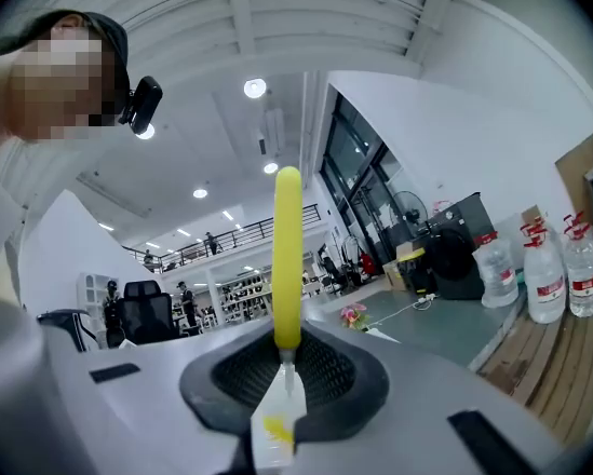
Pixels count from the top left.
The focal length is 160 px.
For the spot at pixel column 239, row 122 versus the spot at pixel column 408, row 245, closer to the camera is the spot at pixel column 408, row 245.
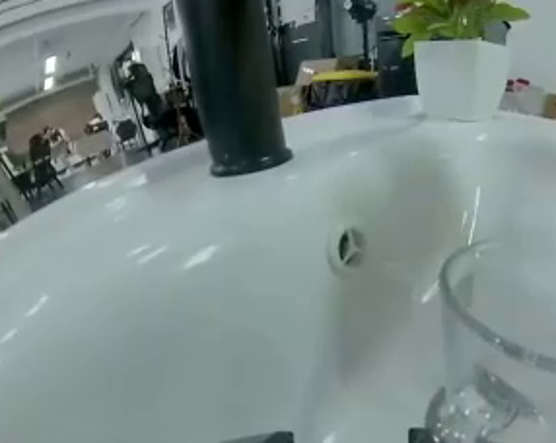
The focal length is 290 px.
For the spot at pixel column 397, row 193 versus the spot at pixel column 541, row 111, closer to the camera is the spot at pixel column 397, row 193.
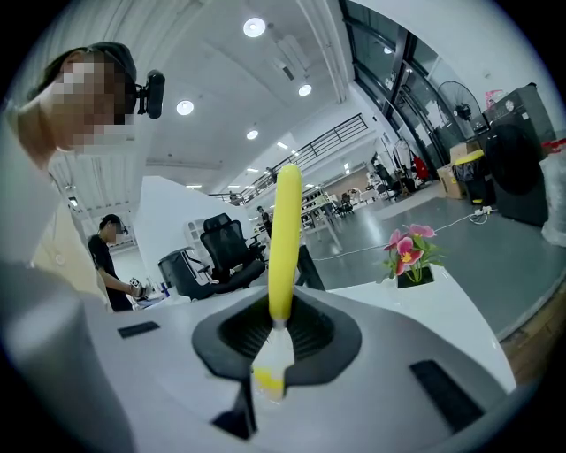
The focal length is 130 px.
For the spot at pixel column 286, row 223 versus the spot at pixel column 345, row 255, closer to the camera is the spot at pixel column 286, row 223.
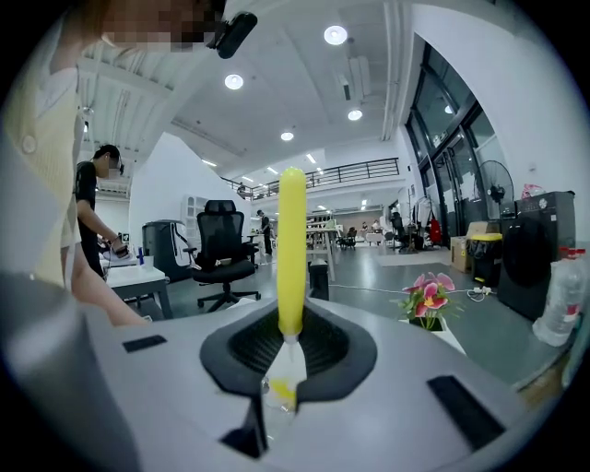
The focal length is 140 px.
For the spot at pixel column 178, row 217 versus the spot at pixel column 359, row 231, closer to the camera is the spot at pixel column 178, row 217.
